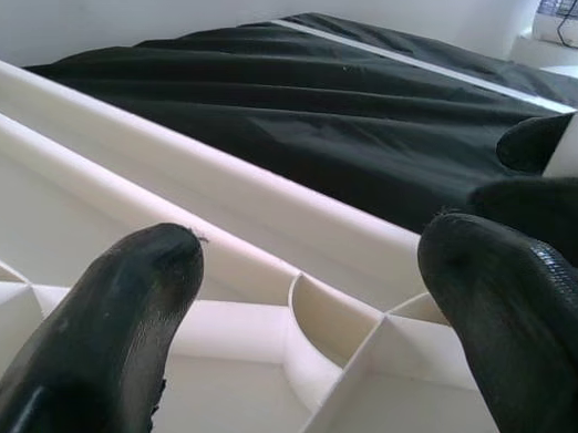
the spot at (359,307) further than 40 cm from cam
no
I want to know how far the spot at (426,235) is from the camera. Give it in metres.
0.099 m
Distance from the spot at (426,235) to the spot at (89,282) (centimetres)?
6.8 cm
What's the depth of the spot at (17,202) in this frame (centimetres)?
29.5 cm
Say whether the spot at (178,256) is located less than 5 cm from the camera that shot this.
no
